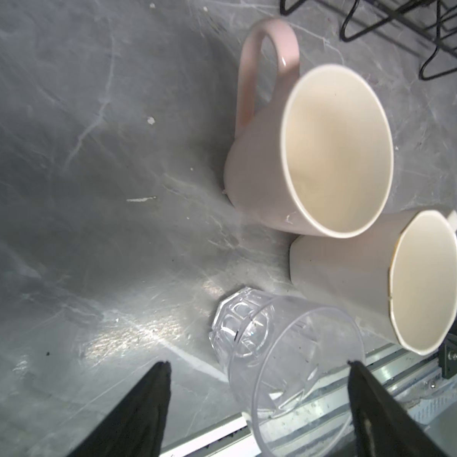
sideways alignment to the white mug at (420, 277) (centimeters): right by 12
the white mug forward offset from the fingertips along the tool axis (centimeters): 10
